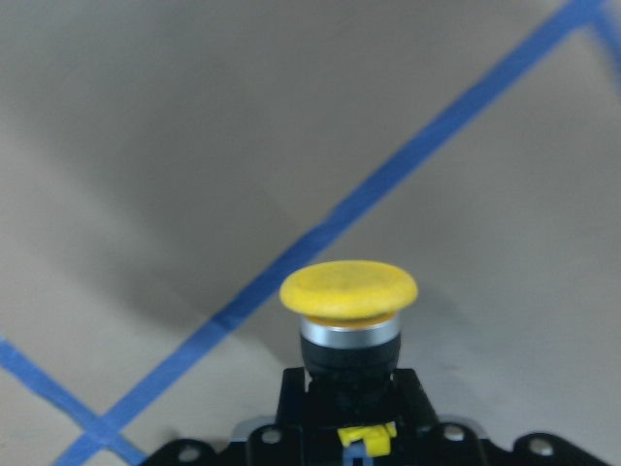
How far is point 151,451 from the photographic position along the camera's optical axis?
0.611 ft

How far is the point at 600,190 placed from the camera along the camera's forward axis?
0.179m

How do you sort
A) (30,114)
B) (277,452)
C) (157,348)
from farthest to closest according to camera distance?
(157,348), (30,114), (277,452)

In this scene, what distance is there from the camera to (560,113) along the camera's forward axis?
17.0 cm

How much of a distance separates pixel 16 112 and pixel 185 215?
0.216 feet

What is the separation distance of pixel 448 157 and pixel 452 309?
0.062m

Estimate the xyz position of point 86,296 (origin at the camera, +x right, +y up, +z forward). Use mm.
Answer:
(-85, -23, 169)

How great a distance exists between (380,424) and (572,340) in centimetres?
12.0

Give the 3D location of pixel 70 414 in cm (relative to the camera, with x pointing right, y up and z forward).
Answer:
(-9.7, -7.2, 18.0)

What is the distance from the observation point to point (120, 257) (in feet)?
0.549

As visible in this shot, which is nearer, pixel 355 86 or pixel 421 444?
pixel 421 444

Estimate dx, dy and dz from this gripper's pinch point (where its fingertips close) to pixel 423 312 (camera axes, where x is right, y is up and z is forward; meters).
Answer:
(0.033, 0.026, 0.024)

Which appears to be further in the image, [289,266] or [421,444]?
[289,266]

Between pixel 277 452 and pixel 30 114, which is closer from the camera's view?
pixel 277 452

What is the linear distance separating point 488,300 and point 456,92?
0.084 m

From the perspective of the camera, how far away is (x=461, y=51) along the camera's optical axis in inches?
6.37

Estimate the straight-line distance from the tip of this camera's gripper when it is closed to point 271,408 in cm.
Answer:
4.1

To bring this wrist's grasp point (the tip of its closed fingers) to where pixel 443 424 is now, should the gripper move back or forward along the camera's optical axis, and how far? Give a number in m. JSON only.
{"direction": "back", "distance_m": 0.045}

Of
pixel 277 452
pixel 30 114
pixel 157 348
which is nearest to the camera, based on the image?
pixel 277 452

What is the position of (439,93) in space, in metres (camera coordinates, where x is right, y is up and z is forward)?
(0.046, 0.052, 0.165)

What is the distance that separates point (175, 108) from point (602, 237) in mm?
175

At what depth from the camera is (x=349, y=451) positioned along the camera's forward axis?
0.117 m

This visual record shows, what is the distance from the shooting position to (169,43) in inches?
6.01

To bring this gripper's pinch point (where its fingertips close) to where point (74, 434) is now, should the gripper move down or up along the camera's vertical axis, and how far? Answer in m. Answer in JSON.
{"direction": "down", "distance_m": 0.023}

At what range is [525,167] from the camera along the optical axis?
174mm

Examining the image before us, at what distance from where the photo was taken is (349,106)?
0.163 meters

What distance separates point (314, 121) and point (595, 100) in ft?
0.352
